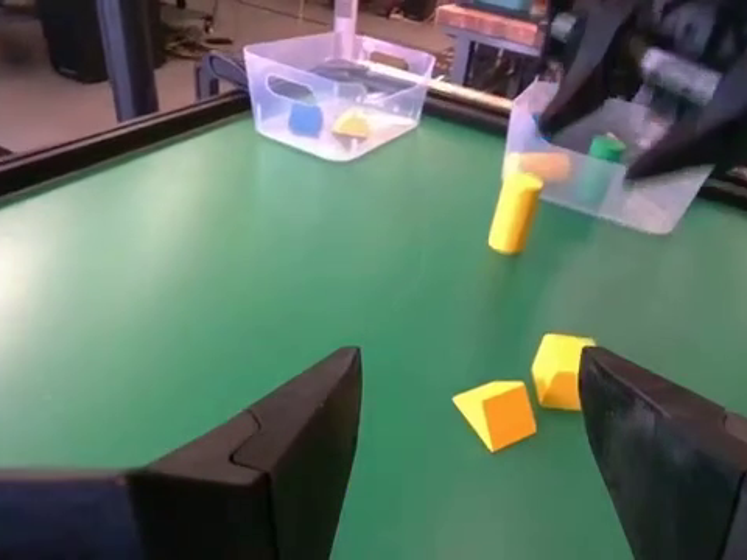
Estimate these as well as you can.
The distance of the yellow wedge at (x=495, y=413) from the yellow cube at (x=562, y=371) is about 2 in.
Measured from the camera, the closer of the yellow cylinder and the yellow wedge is the yellow wedge.
